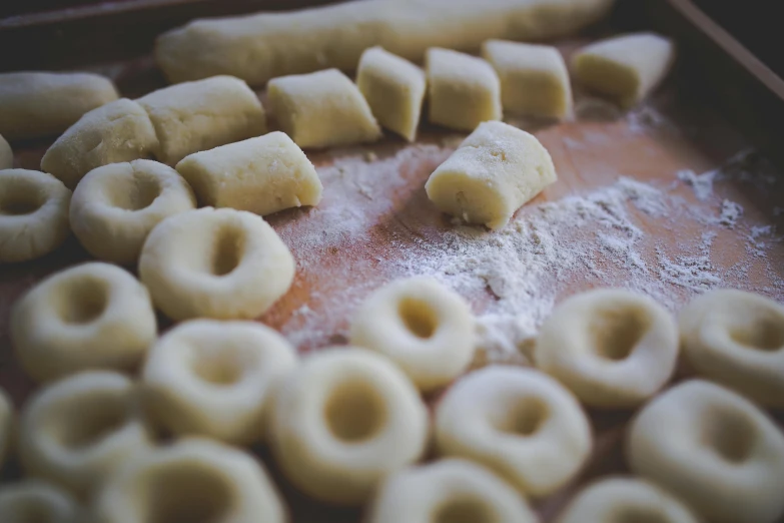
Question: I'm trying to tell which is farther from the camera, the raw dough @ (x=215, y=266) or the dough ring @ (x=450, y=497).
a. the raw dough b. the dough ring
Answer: a. the raw dough

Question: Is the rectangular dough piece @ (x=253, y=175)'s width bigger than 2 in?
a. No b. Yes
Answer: a. No

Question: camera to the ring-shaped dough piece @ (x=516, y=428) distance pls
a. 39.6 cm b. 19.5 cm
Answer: b. 19.5 cm

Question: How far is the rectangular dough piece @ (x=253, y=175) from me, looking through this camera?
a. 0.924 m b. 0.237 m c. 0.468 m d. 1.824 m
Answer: b. 0.237 m

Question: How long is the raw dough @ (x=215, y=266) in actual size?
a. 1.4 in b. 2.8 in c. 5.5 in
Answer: a. 1.4 in

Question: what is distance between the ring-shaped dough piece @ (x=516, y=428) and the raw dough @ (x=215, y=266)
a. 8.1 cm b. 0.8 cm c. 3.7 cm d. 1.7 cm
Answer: a. 8.1 cm

